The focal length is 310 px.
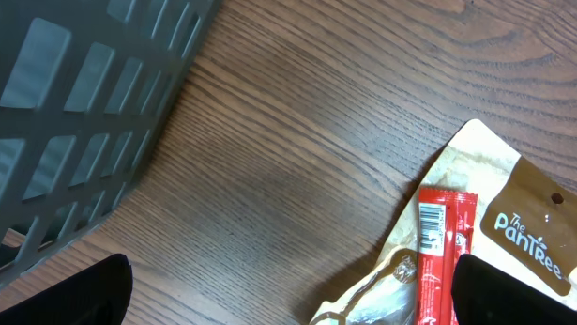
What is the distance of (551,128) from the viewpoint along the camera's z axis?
211 mm

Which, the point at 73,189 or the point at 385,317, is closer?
the point at 73,189

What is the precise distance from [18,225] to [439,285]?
0.223 metres

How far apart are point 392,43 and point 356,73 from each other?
0.105ft

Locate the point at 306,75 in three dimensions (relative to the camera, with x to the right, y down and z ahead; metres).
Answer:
(0.013, -0.063, 0.221)

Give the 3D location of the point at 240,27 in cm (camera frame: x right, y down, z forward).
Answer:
(-3.5, -9.8, 22.1)

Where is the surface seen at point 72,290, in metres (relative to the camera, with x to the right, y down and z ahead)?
(-0.050, 0.030, 0.070)

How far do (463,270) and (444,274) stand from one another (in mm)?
126

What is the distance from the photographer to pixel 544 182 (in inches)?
8.23

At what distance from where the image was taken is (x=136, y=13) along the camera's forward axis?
122 mm

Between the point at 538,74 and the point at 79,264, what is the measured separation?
0.375m

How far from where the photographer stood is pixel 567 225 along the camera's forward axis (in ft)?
0.663

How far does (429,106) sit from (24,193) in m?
0.228

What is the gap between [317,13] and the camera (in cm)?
21.7

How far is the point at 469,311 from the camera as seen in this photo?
0.271 ft

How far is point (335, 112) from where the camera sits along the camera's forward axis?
8.71 inches

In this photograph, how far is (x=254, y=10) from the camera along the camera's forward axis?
21.9 cm

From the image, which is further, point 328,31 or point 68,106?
point 328,31

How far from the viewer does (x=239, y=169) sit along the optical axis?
0.754 feet

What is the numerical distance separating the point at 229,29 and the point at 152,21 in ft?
0.303

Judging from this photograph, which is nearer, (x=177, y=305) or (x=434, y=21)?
(x=434, y=21)

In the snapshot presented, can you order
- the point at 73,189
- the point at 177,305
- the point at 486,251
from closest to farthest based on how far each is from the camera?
the point at 73,189, the point at 486,251, the point at 177,305

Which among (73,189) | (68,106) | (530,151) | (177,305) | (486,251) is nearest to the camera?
(68,106)
